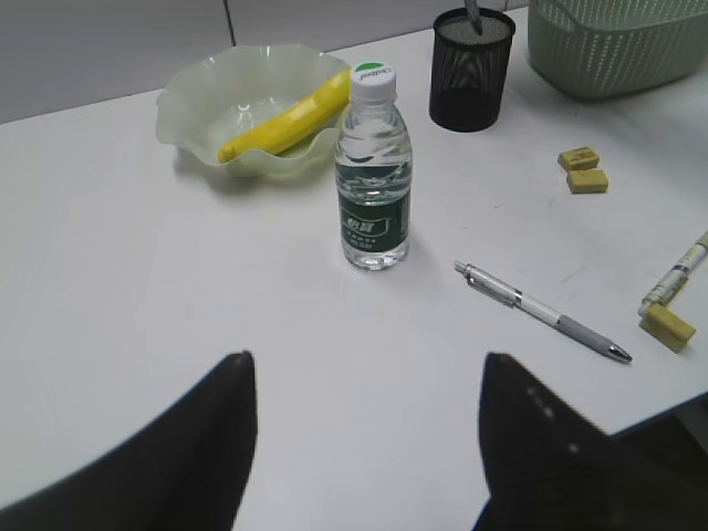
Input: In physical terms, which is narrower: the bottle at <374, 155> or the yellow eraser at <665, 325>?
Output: The yellow eraser.
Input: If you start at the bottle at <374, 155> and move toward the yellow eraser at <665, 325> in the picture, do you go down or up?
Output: Down.
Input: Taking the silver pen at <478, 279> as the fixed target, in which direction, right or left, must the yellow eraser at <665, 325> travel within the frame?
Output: Left.
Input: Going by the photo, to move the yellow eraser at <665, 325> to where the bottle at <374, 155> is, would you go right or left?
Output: Left.
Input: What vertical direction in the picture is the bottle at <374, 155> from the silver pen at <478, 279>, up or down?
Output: Up.
